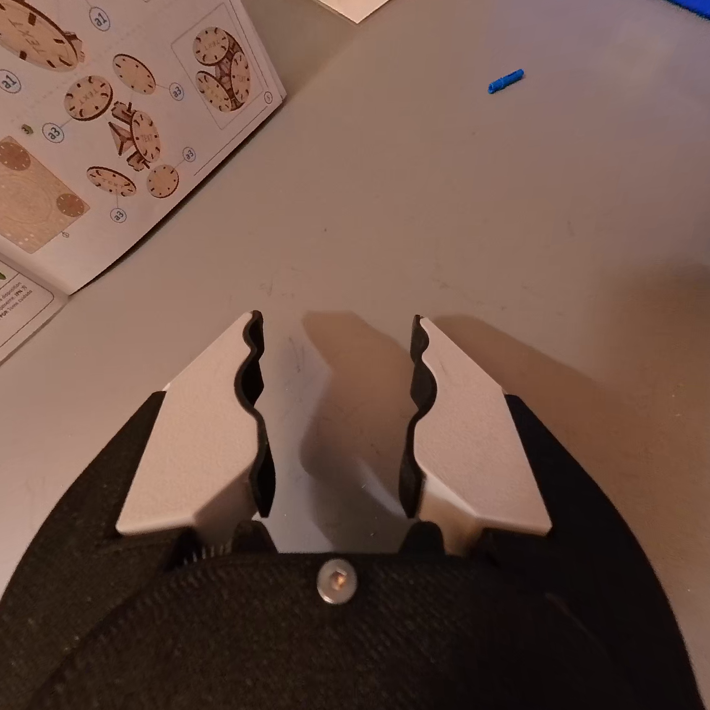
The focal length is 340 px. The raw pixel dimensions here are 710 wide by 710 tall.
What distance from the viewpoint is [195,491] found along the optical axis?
0.066 metres

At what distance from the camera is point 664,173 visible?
7.52 inches

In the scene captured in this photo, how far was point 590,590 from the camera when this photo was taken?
0.055 metres

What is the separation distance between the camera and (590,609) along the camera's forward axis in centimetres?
5.3

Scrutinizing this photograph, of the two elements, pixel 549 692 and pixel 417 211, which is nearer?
pixel 549 692

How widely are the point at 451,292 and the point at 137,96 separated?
0.186 meters

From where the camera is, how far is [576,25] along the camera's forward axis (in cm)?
23.2

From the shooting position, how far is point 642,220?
18.3 centimetres

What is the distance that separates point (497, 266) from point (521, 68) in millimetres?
151

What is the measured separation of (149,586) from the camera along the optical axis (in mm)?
52

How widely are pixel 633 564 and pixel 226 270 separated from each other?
0.193m

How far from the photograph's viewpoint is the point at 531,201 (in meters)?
0.190

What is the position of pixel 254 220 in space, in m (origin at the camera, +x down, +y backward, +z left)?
(-0.080, -0.196, 0.060)

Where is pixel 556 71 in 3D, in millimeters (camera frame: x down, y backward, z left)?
(-183, -220, -129)

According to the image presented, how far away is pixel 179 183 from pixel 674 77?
1.009 feet

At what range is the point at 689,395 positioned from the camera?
15.4cm

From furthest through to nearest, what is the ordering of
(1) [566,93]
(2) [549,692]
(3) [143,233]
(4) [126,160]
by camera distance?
(1) [566,93] > (3) [143,233] > (4) [126,160] > (2) [549,692]

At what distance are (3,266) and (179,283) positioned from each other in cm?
7.8

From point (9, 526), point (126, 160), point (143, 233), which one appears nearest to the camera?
point (9, 526)

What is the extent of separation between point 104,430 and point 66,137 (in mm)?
140

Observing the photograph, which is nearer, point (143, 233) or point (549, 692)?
point (549, 692)

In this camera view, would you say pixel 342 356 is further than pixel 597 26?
No

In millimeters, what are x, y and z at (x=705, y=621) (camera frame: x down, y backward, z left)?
(97, -129, -127)
